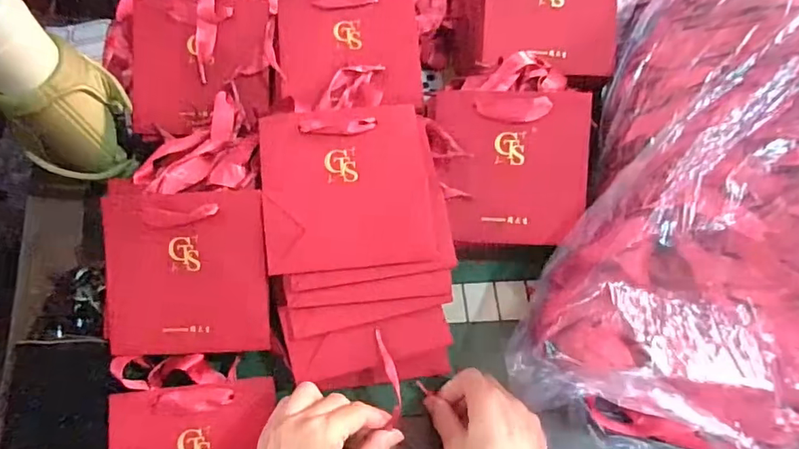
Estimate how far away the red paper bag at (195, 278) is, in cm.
43.1
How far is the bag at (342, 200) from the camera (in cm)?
42.3
